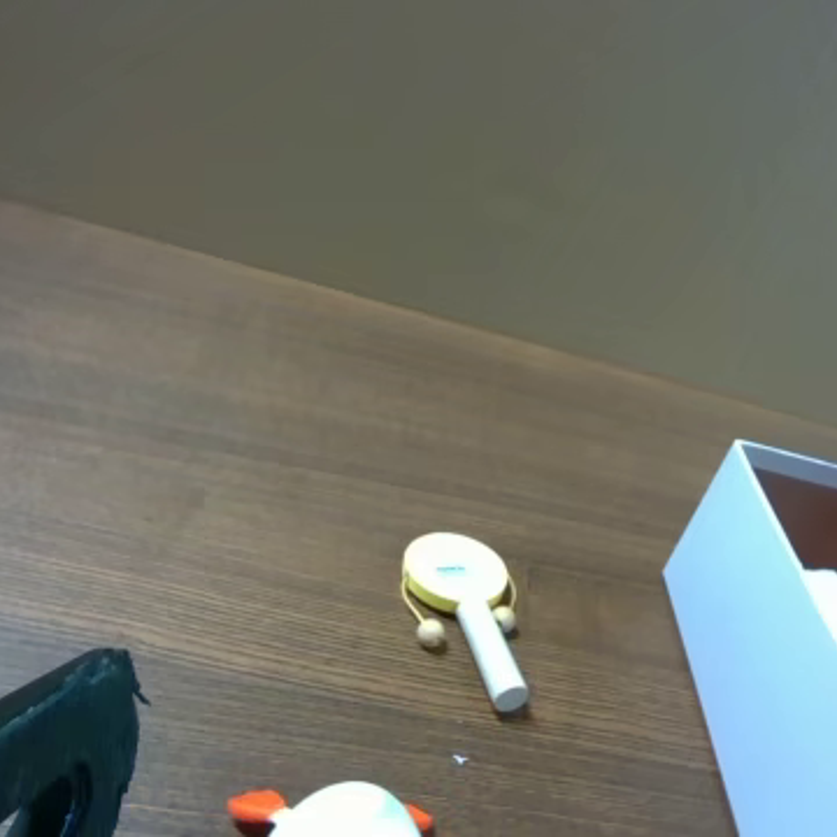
If the gripper were to line up with the box seen at (793, 747), would it shift left or right?
Answer: right
In the wrist camera's image, what's the vertical gap between the box seen at (793, 747) and the gripper's pointing direction (centimetres)? Just the number. Positive means up.
Answer: -14.9
Along the gripper's pointing direction, how far is the fingertip plane from the box seen at (793, 747) (centimetres)? Just the number.
Answer: 11.7
